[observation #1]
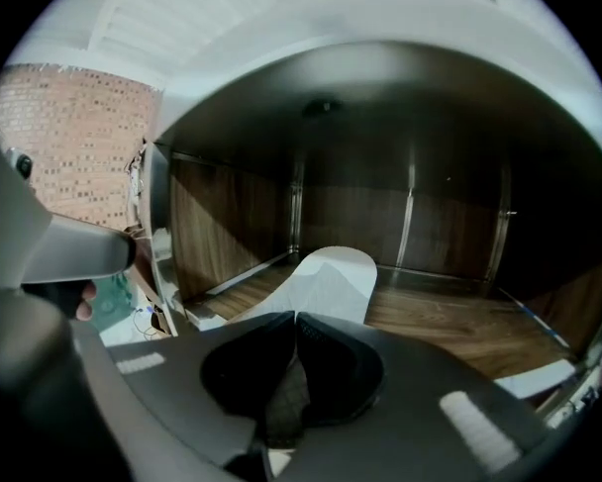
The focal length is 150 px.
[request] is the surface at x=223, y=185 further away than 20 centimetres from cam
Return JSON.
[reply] {"value": true}
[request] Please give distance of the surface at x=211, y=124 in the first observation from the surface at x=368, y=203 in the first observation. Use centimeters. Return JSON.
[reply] {"value_cm": 43.6}
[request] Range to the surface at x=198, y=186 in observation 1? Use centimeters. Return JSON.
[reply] {"value_cm": 19.9}
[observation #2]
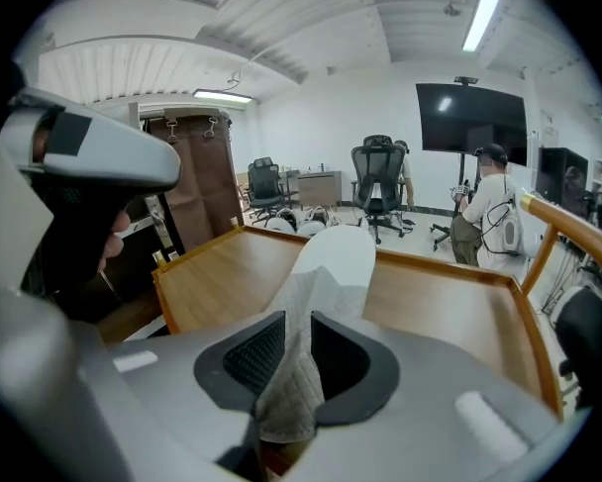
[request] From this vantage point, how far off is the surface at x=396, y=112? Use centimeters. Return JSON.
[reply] {"value_cm": 179.9}
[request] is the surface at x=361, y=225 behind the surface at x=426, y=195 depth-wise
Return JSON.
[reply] {"value": false}
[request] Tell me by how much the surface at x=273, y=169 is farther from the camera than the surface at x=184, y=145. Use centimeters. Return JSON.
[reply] {"value_cm": 206.2}
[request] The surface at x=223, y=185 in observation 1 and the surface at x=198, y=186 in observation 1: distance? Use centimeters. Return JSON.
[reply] {"value_cm": 5.2}
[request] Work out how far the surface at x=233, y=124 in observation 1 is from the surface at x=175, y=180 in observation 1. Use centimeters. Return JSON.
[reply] {"value_cm": 12.3}
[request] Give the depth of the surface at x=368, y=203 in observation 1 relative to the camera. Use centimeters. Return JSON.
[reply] {"value_cm": 43.0}
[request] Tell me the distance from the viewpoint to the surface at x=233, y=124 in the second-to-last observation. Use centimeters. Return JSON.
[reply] {"value_cm": 11.4}
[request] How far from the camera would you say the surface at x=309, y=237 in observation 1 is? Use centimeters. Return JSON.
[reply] {"value_cm": 53.1}
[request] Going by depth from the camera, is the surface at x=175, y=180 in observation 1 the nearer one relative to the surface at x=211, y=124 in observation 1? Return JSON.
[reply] {"value": false}
